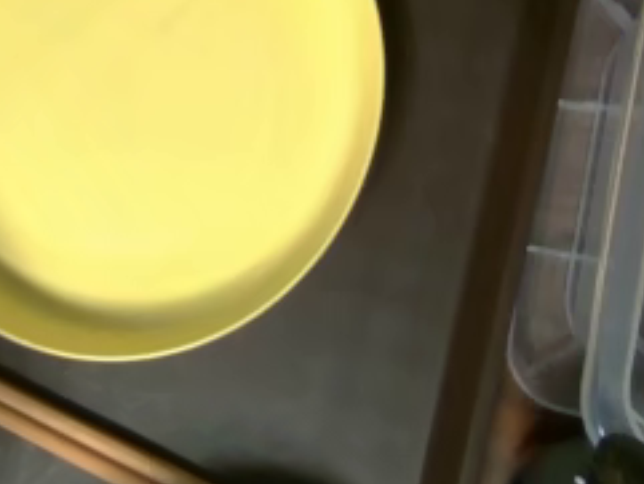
[request] In terms of distance from the camera, does point [621, 316] exceed point [549, 386]? Write 1 for yes and 0 for no.
[reply] 0
[request] Find the distance between point [241, 298] and point [249, 148]. In mm, please. Just the number.
[reply] 50
[request] distance from camera to point [241, 298], in mm? Just the number.
[reply] 290
[request] What's the camera's distance to point [41, 407], in mm? Just the number.
[reply] 304
[request] Range to point [372, 244], in mm? Just the number.
[reply] 293
[request] Point [41, 407] to point [621, 316], how far, in mm? Just the number.
[reply] 202
